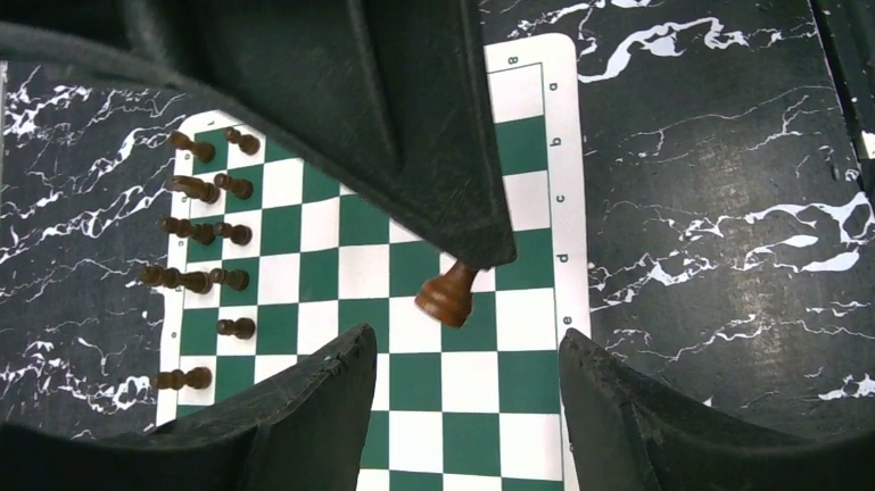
Q: How far is the board seen at (467, 477) from the end of the gripper fingers in centimetres?
A: 18.0
